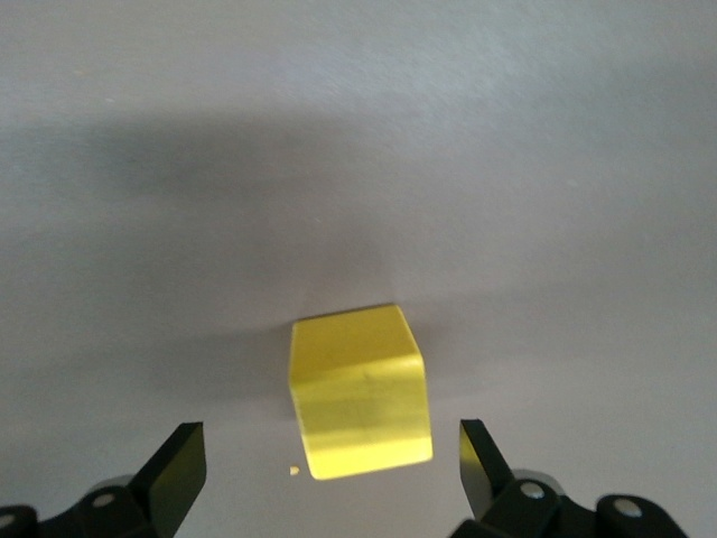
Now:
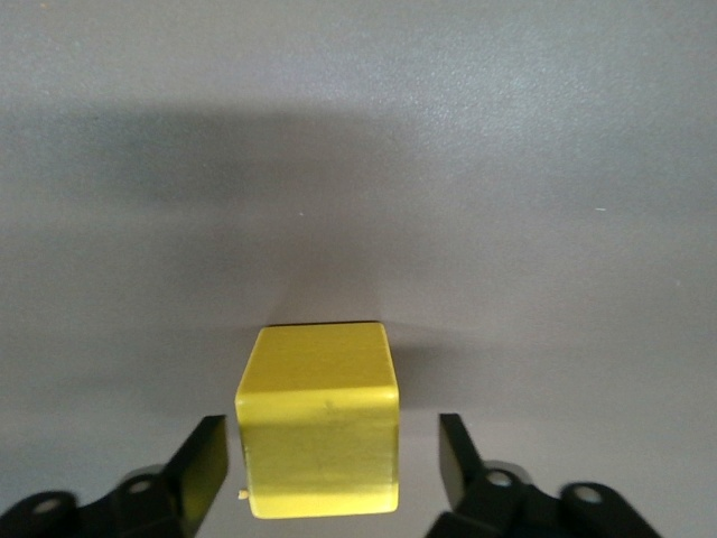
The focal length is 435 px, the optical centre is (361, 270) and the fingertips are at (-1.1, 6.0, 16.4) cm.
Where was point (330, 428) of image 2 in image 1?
[370, 395]
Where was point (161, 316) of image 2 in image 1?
[202, 322]
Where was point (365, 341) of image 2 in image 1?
[386, 320]
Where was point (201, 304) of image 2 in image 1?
[237, 308]
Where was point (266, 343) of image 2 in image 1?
[302, 333]
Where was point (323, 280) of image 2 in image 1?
[342, 274]
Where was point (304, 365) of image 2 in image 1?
[338, 347]
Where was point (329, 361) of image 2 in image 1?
[359, 341]
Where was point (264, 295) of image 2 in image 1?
[291, 294]
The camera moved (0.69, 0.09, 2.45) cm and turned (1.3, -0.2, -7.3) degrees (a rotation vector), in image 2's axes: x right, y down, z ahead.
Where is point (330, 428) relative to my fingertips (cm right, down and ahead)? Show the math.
In image 1: (370, 395)
Lens distortion: small
Without the rotation = (370, 395) rotated by (-1.3, 0.2, 7.3) degrees = (355, 406)
Shift in x = 355 - 330 = 25 px
Pixels from centre = 355 - 361 = -6 px
Depth = (focal length · move right - pixels from centre · move ahead) / shift = (435 · 0.69 - (-6) · 2.45) / 25 = (300.15 - (-14.7)) / 25 = 314.85 / 25 = 12.6 cm
Right of the camera = (x - centre x) · depth / focal length = (330 - 361) · 12.6 / 435 = -0.9 cm
Down from the camera = (y - centre y) · depth / focal length = (428 - 270) · 12.6 / 435 = 4.6 cm
Offset = (right, down, depth) - fingertips = (-0.9, 4.6, 12.6) - (-1.1, 6.0, 16.4) = (0.2, -1.4, -3.8) cm
Would the fingertips close on that exact spot? no
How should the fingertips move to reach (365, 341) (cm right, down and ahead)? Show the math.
In image 1: (386, 320)
Lens distortion: small
Without the rotation = (386, 320) rotated by (-1.3, 0.2, 7.3) degrees = (380, 333)
Shift in x = 380 - 365 = 15 px
Pixels from centre = 380 - 361 = 19 px
Depth = (focal length · move right - pixels from centre · move ahead) / shift = (435 · 0.69 - 19 · 2.45) / 15 = (300.15 - 46.55) / 15 = 253.6 / 15 = 16.9 cm
Right of the camera = (x - centre x) · depth / focal length = (365 - 361) · 16.9 / 435 = 0.2 cm
Down from the camera = (y - centre y) · depth / focal length = (341 - 270) · 16.9 / 435 = 2.8 cm
Offset = (right, down, depth) - fingertips = (0.2, 2.8, 16.9) - (-1.1, 6.0, 16.4) = (1.3, -3.2, 0.5) cm
Would the fingertips close on that exact spot? no
